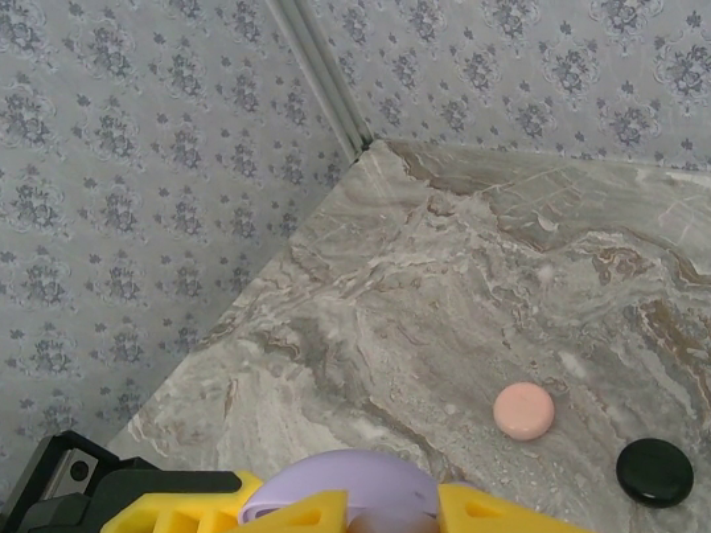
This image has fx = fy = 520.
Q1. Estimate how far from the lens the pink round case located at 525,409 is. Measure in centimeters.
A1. Roughly 42.4 centimeters.

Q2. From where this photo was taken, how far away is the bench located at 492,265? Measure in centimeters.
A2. Roughly 55.6 centimeters.

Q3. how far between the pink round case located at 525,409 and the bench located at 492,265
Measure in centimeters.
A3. Roughly 18.6 centimeters.

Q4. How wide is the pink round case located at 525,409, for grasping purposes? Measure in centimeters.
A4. Roughly 4.9 centimeters.

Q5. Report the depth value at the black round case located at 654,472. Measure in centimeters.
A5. Roughly 35.8 centimeters.

